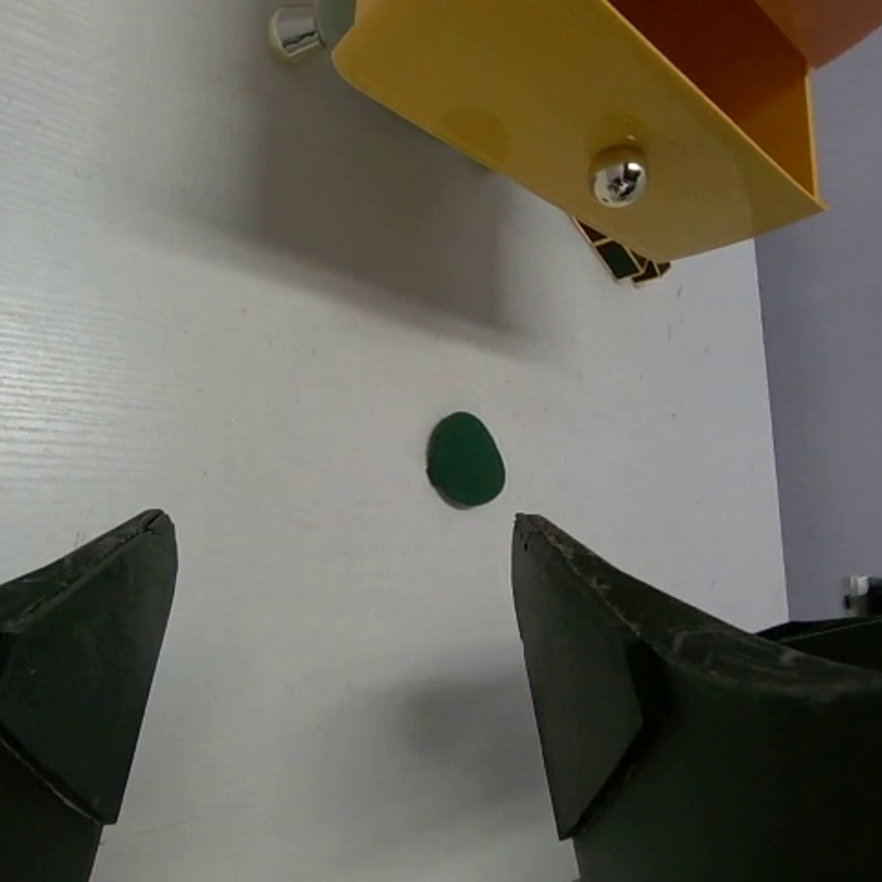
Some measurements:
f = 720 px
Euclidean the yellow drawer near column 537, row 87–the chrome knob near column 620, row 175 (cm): 5.2
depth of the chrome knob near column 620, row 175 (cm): 27.2
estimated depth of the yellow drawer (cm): 24.2
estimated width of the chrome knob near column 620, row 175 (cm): 2.1
